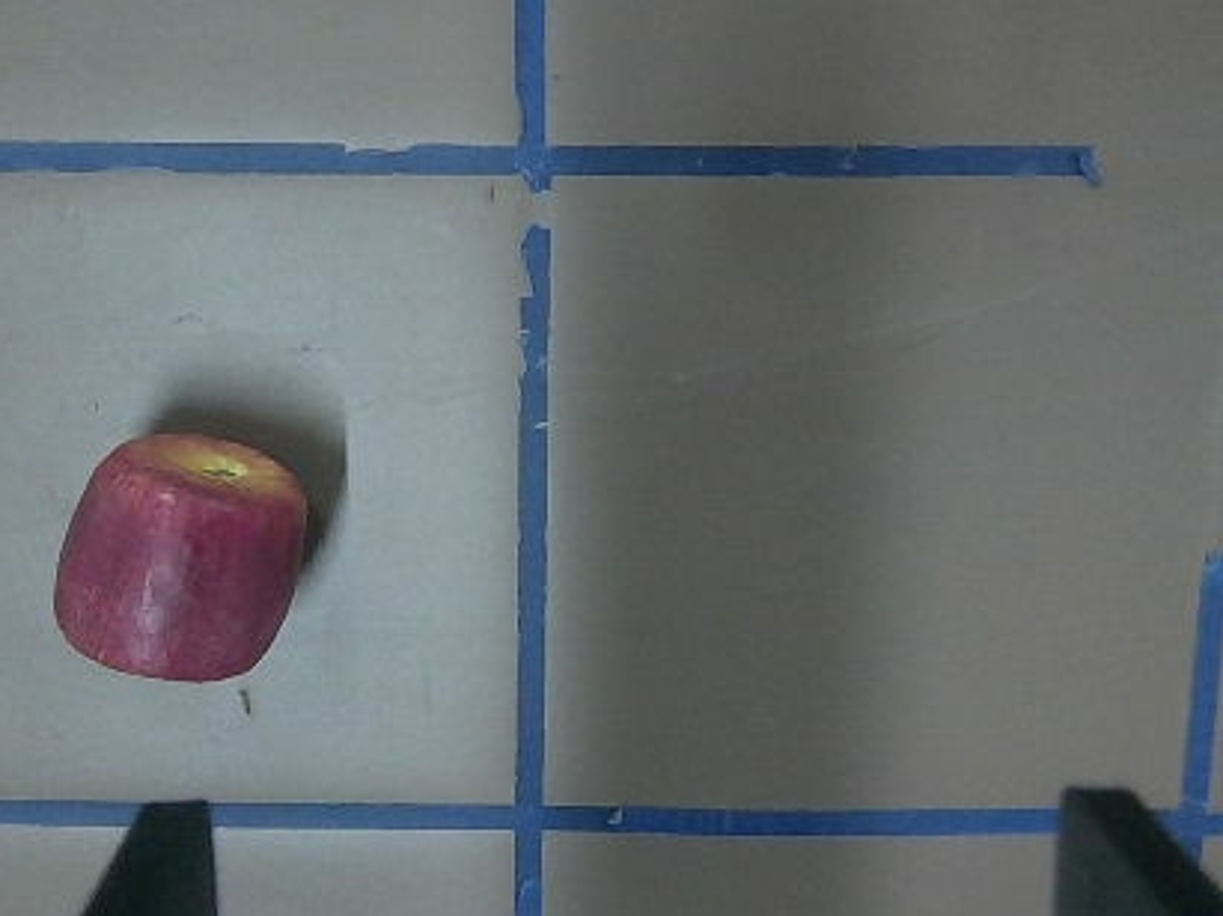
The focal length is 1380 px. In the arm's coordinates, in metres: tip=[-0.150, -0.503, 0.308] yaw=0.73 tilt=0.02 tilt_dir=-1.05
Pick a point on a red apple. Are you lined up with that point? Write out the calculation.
Red apple: pixel (177, 575)
Going straight down, the gripper lands at: (567, 372)
Offset right in the image ≈ -0.120 m
Offset up in the image ≈ -0.048 m
Image right, in the arm's axes = (cos(yaw), sin(yaw)) = (cos(0.73), sin(0.73)) = (0.745, 0.667)
Image up, in the arm's axes = (-sin(yaw), cos(yaw)) = (-0.667, 0.745)
Move = offset right × image right + offset up × image up = -0.120 × (0.745, 0.667) + (-0.048) × (-0.667, 0.745) = (-0.057, -0.116) m
Goal = tip + move = (-0.150, -0.503) + (-0.057, -0.116) = (-0.207, -0.619) m
Distance to move = √((-0.057)² + (-0.116)²) = 0.129 m
Lined up (within 0.02 m)? 0.129 ≥ 0.02, so no
